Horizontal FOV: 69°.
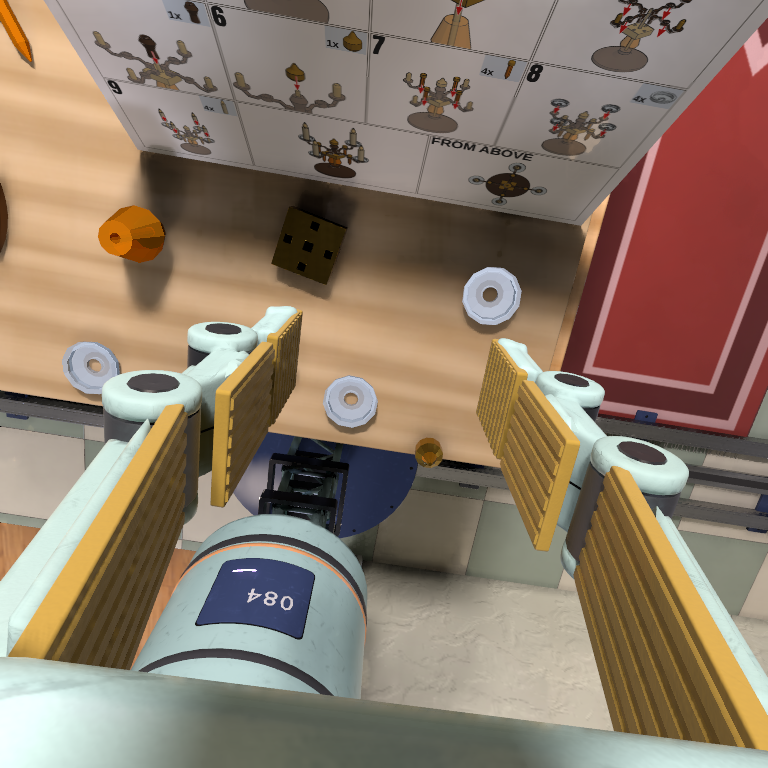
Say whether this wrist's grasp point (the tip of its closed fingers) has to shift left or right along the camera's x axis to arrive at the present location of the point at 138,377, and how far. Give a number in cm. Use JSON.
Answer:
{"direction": "left", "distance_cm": 5.8}

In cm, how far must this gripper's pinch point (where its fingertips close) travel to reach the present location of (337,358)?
38.5

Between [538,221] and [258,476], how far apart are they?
3.404 ft

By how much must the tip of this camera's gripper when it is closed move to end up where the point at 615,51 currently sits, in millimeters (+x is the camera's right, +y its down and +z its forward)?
(134, -196, 127)

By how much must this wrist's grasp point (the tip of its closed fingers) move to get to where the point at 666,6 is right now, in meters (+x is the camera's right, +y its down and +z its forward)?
(0.147, -0.200, 0.094)

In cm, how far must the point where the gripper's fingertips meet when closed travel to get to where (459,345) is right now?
38.3

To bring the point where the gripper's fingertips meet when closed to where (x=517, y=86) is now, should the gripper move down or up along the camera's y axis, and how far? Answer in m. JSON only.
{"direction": "up", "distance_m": 0.196}

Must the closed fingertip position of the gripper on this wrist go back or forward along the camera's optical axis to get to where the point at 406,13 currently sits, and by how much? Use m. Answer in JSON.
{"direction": "forward", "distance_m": 0.123}

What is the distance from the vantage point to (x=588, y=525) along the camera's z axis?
13.0 cm

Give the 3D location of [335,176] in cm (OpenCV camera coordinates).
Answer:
(-4.4, -18.9, 50.6)

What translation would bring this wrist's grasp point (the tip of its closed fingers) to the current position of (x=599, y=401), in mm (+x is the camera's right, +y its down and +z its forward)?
(63, 6, -30)

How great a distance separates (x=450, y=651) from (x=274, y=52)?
145.8 centimetres

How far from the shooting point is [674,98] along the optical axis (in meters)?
0.356

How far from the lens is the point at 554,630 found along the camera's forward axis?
5.261ft

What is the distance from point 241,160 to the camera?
0.504 m

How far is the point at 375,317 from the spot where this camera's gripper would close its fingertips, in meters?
0.371

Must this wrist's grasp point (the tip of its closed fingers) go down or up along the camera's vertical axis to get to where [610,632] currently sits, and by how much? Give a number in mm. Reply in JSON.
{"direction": "down", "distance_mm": 48}

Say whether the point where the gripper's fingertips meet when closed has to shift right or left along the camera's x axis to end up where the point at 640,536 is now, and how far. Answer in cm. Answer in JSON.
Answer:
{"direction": "right", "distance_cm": 4.3}

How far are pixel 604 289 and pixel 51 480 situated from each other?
5.579ft

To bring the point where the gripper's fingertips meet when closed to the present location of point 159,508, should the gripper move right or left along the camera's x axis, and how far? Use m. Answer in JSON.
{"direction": "left", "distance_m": 0.045}
